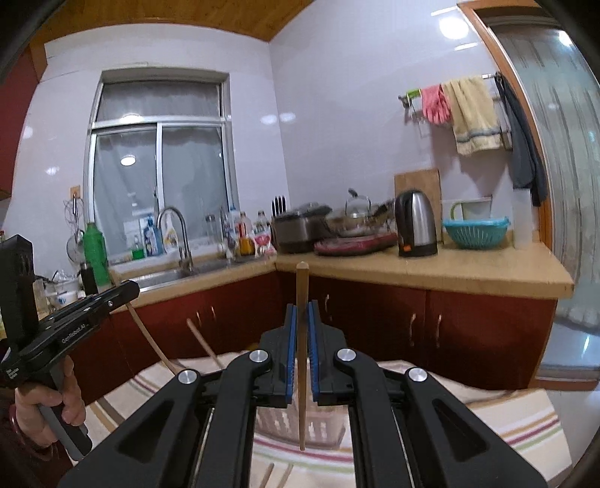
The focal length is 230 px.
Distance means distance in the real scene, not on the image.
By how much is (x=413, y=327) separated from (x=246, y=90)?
6.622ft

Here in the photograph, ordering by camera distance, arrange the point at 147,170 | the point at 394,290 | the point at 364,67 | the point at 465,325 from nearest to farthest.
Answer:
the point at 465,325
the point at 394,290
the point at 364,67
the point at 147,170

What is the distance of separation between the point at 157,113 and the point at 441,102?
6.241 feet

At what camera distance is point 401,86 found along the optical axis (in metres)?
0.92

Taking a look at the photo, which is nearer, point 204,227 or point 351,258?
point 351,258

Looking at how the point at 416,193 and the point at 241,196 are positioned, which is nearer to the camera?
the point at 416,193

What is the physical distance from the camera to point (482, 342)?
42.5 cm

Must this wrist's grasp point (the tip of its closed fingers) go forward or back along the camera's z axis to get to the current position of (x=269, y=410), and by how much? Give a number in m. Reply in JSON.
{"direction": "forward", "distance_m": 0.163}

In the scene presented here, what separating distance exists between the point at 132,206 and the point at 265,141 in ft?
3.73

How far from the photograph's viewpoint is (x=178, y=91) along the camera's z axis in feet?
4.48

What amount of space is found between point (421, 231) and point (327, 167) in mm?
954

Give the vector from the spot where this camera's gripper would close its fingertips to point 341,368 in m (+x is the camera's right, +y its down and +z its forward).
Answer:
(0.013, 0.004, -0.056)

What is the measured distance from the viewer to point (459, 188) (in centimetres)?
85.2

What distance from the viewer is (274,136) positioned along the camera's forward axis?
1.74m

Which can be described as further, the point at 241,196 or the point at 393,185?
the point at 241,196

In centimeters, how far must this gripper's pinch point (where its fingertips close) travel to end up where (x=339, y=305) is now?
71.7

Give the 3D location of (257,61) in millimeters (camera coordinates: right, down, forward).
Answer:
(-415, -1824, 1581)

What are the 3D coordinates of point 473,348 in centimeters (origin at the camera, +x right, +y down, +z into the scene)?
(45.5, 25.2, 44.5)

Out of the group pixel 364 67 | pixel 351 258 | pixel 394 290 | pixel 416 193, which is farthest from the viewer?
pixel 364 67

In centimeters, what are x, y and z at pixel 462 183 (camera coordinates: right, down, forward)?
(74.6, -32.5, 83.4)

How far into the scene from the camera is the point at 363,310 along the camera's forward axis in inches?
28.64

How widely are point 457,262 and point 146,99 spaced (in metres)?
2.22

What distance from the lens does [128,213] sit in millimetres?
1221

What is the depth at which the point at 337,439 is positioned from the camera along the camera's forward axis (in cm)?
27.8

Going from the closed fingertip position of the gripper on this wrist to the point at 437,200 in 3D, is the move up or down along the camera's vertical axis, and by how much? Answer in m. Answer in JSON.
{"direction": "up", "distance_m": 0.282}

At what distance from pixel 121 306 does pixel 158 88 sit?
1.75 m

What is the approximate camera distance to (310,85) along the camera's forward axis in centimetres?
139.5
